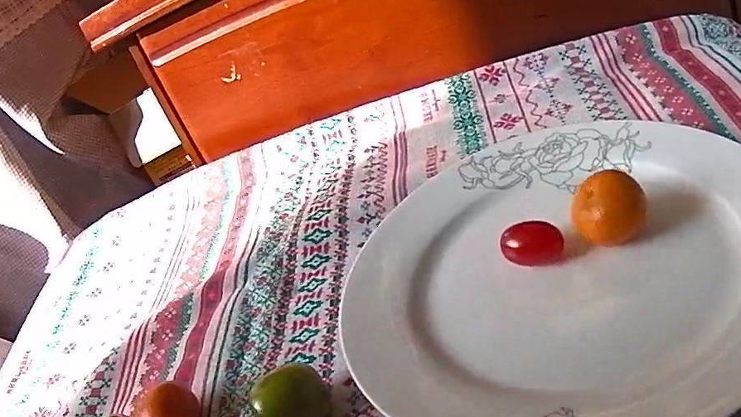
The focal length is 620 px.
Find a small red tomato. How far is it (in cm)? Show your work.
Pixel: (534, 243)
Opposite edges: (500, 243), (564, 243)
Apparent span = 564 - 500 = 64 px
True span ≈ 2.7 cm
Depth = focal length * true span / apparent span = 620 * 2.7 / 64 = 26.2 cm
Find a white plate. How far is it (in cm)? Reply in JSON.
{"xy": [631, 347], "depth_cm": 21.5}
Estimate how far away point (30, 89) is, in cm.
49.7
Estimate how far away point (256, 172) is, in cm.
41.9
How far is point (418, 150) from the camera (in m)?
0.375
